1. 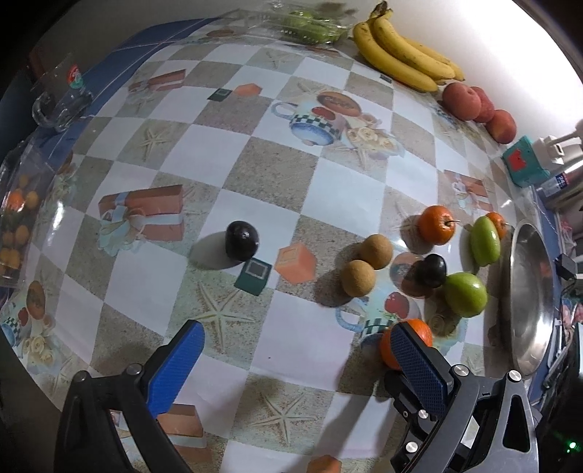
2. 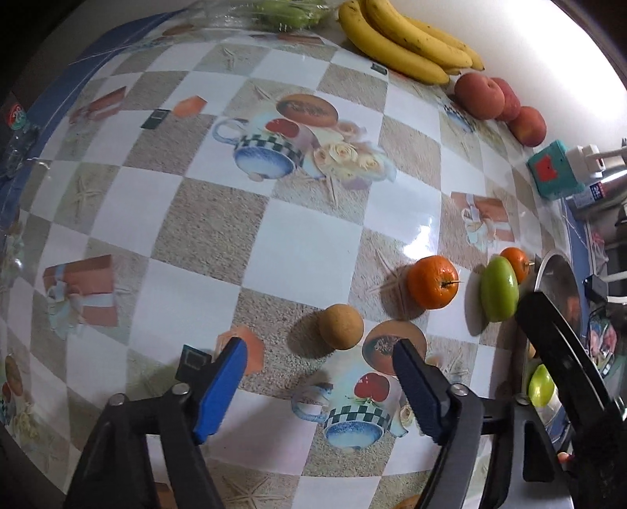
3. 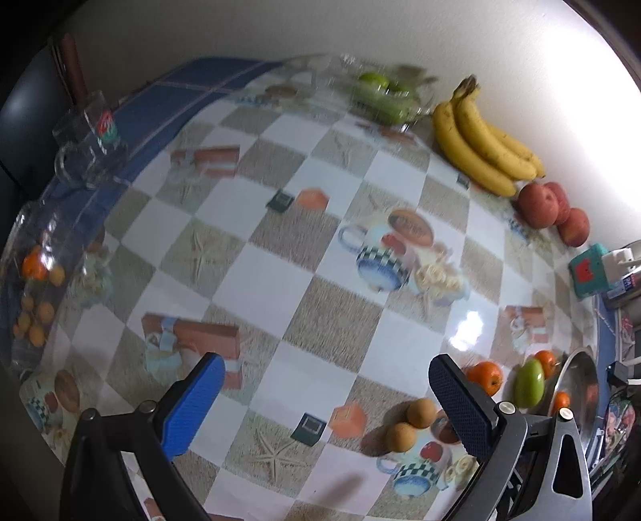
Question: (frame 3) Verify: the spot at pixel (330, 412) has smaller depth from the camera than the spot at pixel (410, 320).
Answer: yes

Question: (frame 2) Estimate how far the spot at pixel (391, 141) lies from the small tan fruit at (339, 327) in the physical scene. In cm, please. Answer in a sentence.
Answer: A straight line from the small tan fruit at (339, 327) to the spot at pixel (391, 141) would be 16.1 cm long.

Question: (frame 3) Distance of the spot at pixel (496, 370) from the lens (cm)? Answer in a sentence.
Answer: In camera coordinates, the spot at pixel (496, 370) has a depth of 17.3 cm.

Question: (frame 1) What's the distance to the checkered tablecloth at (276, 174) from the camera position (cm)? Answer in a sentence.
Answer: The distance between the lens and the checkered tablecloth at (276, 174) is 17.5 cm.

